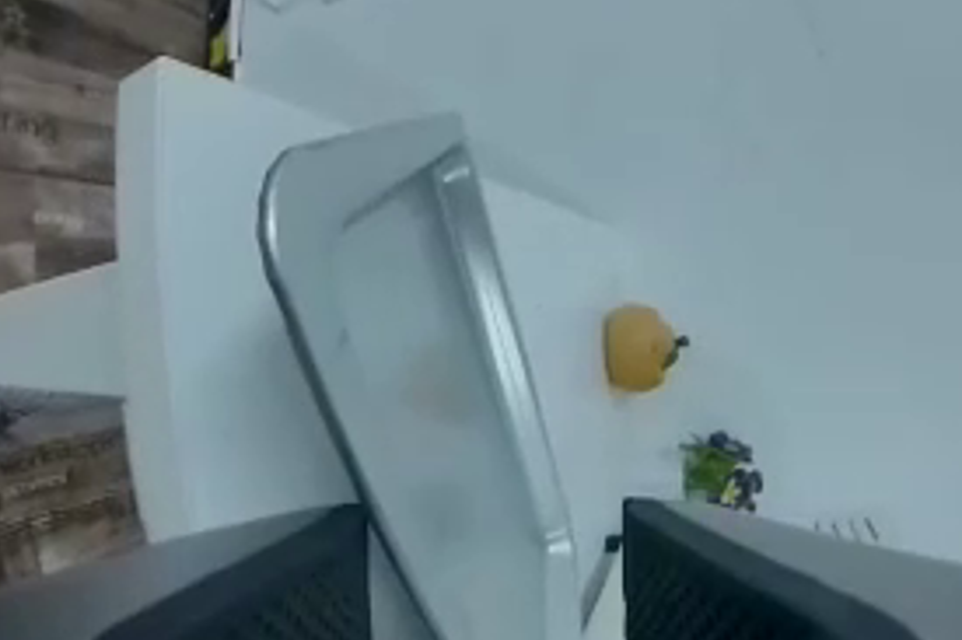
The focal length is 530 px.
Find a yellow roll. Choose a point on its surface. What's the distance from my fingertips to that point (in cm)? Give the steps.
Where the fingertips would meet: at (541, 494), depth ≈ 11.0 cm
Yellow roll: at (641, 351), depth ≈ 54.6 cm
Forward = object depth - fingertip depth = 54.6 - 11.0 = 43.6 cm
Right of the fingertips ≈ 13.7 cm
Down from the fingertips ≈ 5.3 cm
Straight-line distance = √(forward² + right² + down²) = √(43.6² + 13.7² + 5.3²) = 46.0 cm
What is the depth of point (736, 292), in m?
0.617
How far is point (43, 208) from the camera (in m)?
0.658
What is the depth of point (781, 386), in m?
0.591
